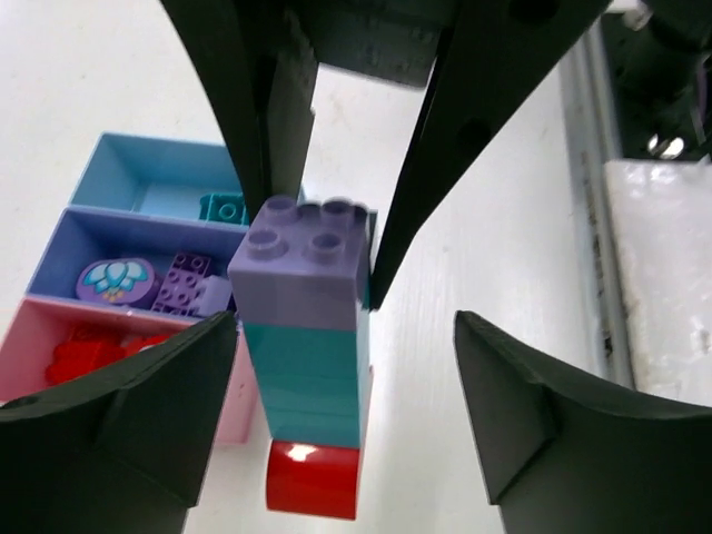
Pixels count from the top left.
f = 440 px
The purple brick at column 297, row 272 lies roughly 5 centimeters from the fingertips.
